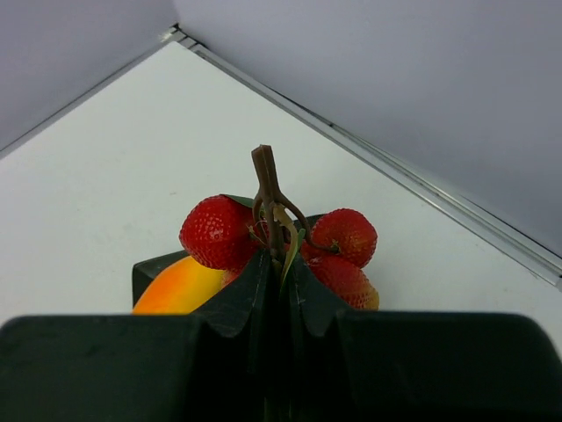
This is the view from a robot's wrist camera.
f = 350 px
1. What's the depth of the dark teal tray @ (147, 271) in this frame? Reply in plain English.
From the lens, the dark teal tray @ (147, 271) is about 330 millimetres away.
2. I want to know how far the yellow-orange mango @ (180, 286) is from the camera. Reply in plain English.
Along the camera's viewing axis, the yellow-orange mango @ (180, 286) is 269 millimetres out.
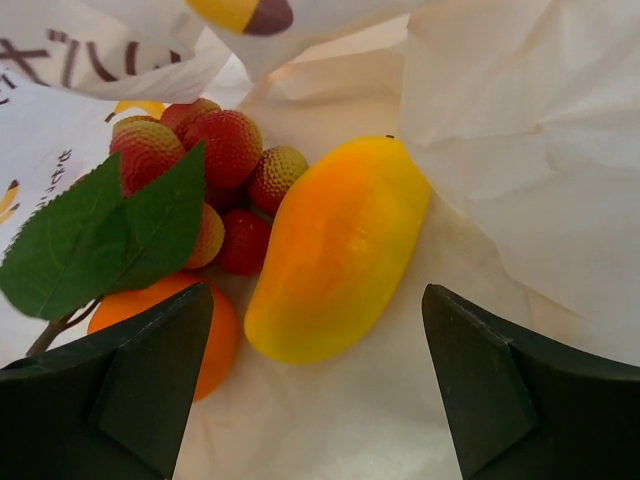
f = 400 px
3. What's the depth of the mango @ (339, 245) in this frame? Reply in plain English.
From the lens, the mango @ (339, 245) is about 164 millimetres away.
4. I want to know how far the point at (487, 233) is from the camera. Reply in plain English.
Along the camera's viewing axis, the point at (487, 233) is 181 millimetres out.
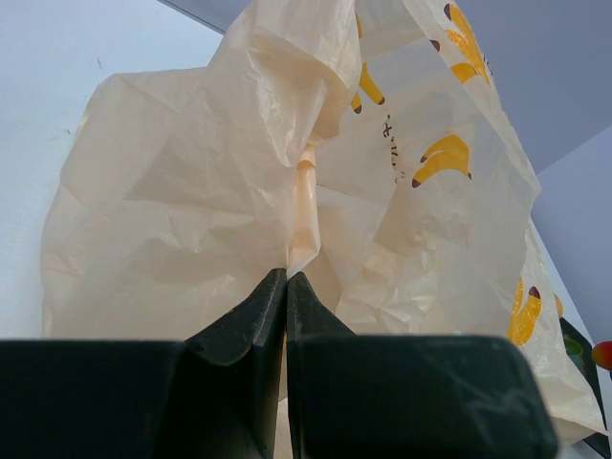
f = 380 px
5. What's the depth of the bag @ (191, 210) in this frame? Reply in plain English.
From the lens, the bag @ (191, 210) is about 173 millimetres away.
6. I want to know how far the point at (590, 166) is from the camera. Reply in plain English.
Along the camera's viewing axis, the point at (590, 166) is 800 millimetres out.
